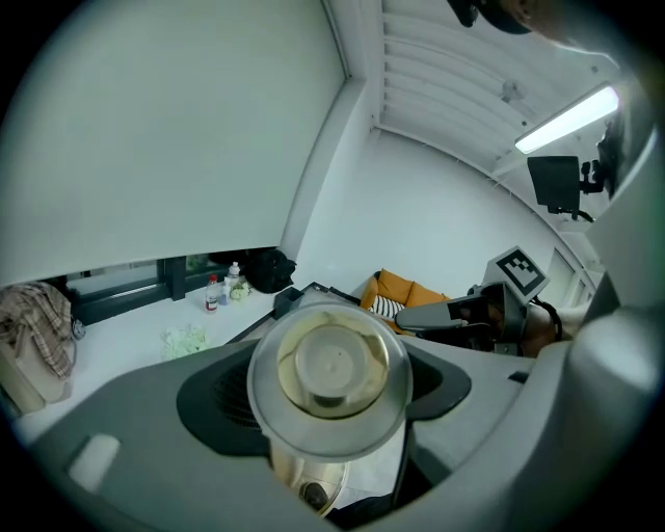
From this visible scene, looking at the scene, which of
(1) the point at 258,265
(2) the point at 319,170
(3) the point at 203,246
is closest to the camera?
(3) the point at 203,246

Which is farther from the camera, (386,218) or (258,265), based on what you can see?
(386,218)

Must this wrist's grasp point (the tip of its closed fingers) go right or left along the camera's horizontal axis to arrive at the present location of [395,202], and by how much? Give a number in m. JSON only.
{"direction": "right", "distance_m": 0.952}

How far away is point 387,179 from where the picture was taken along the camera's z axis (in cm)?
208.6

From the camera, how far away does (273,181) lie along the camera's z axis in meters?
1.029

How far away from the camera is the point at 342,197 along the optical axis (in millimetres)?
2060

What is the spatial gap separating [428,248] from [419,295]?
28.10 inches

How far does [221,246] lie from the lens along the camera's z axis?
850 mm

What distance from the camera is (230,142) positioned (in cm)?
58.6

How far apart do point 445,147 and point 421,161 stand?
457mm

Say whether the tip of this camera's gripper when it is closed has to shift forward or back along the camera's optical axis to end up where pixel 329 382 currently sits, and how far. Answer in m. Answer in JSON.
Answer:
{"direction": "back", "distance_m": 0.037}

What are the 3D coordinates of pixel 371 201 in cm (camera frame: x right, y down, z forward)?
(61.4, -93.2, 219.4)

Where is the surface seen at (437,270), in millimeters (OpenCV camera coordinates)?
(1654, 104, 2132)

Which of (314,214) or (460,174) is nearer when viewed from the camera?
(314,214)

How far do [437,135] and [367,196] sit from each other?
1.501 metres

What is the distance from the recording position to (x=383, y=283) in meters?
2.169

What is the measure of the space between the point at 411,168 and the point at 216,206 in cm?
248.5

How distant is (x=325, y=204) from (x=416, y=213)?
1.404 m

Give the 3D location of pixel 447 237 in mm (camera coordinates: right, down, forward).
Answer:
(1763, -399, 2028)

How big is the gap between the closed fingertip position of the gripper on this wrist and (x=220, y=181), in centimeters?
92.3

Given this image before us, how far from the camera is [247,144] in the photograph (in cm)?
68.5

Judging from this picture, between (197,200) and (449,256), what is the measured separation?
2.862 m

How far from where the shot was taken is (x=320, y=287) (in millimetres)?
2576

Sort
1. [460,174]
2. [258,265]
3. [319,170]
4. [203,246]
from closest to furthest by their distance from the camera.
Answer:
1. [203,246]
2. [258,265]
3. [319,170]
4. [460,174]

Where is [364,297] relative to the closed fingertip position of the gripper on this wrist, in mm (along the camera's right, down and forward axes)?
(445, 395, 1919)

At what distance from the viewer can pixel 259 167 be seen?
84.5 cm

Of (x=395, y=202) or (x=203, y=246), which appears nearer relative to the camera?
(x=203, y=246)
